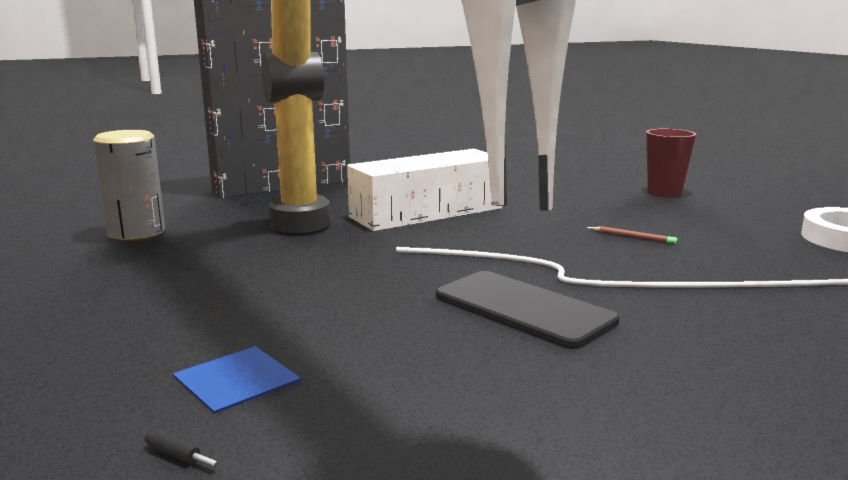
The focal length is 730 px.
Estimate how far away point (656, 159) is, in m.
1.033
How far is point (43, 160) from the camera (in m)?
1.285
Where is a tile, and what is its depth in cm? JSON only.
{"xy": [235, 378], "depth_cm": 54.8}
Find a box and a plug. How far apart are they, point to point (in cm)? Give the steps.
Box: at (419, 189), depth ≈ 91.4 cm
Plug: at (177, 449), depth ≈ 45.0 cm
Gap in the image plane ≈ 24.2 cm
Depth gap = 91.4 − 45.0 = 46.4 cm
Distance = √(gap in the image plane² + depth gap²) = √(24.2² + 46.4²) = 52.3 cm
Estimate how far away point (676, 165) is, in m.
1.025
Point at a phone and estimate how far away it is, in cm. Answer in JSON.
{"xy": [529, 308], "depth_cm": 65.5}
